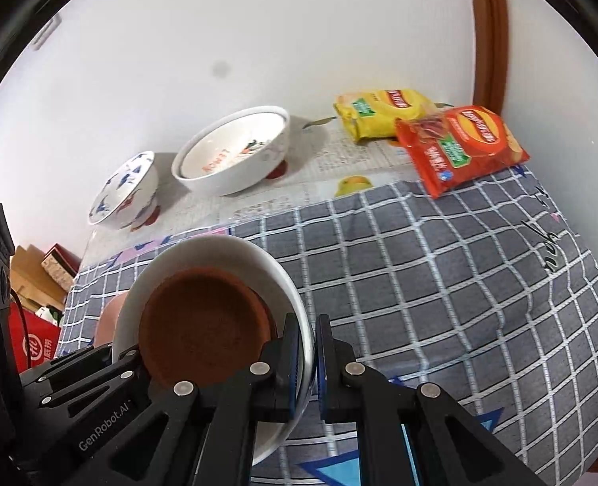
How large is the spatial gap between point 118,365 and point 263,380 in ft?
0.28

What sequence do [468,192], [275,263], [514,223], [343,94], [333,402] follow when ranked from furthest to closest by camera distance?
[343,94] > [468,192] > [514,223] > [275,263] > [333,402]

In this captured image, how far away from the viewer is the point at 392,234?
24.5 centimetres

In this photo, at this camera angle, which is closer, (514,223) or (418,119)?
(514,223)

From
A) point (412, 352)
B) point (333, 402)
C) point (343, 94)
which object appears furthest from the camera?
point (343, 94)

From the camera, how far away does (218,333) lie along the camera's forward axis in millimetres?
115

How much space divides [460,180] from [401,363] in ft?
0.70

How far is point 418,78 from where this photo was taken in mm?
368

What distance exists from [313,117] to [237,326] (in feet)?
1.40

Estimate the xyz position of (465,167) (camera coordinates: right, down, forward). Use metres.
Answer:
(0.193, -0.092, 0.229)

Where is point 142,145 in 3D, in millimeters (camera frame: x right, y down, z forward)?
(-327, -209, 405)

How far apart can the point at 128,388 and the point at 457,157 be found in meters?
0.34

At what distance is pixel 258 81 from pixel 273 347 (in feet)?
1.42

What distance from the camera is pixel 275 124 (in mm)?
363

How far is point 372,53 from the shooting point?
33.3 cm

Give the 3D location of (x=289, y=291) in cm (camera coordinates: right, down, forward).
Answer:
(-0.4, 2.0, 9.9)

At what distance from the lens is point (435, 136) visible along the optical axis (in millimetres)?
241

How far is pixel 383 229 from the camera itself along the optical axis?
9.88 inches

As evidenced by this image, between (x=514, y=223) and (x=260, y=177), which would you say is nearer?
(x=514, y=223)

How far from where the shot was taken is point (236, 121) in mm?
396

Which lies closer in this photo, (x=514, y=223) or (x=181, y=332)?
(x=181, y=332)

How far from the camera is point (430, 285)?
203 millimetres

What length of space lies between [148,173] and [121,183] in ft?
0.50
